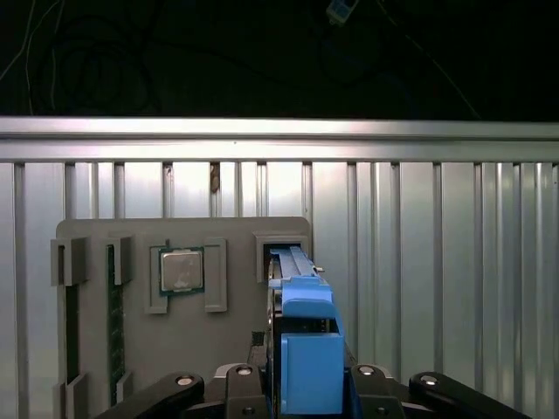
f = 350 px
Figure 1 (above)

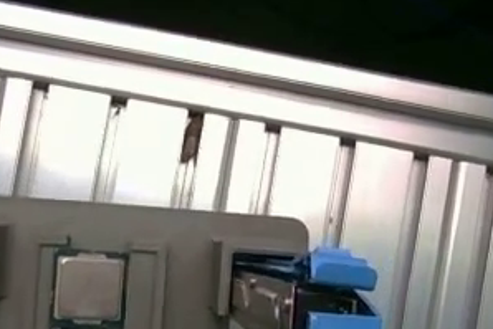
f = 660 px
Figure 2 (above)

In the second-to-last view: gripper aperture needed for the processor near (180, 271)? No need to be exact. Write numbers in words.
Three centimetres.

